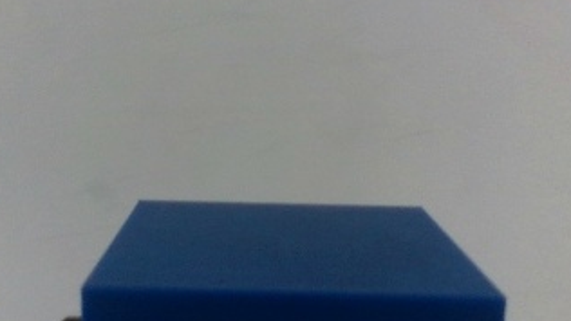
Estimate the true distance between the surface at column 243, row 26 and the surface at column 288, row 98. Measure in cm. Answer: It's about 2.8 cm.
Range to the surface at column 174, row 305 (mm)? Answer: Depth: 107 mm.
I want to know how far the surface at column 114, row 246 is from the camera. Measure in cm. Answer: Looks like 20.6 cm.
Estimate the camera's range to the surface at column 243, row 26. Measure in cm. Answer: Roughly 27.2 cm.
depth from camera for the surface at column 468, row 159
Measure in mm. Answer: 280 mm, roughly.
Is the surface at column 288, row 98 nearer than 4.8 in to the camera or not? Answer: No.
